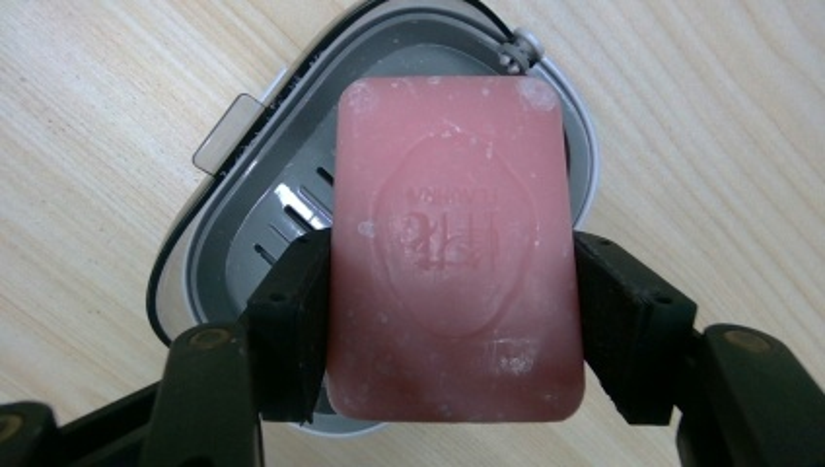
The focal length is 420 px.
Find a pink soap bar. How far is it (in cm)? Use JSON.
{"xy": [456, 335], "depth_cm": 8.4}
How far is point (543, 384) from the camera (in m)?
0.084
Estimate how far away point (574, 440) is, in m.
0.194
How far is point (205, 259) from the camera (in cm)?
13.2
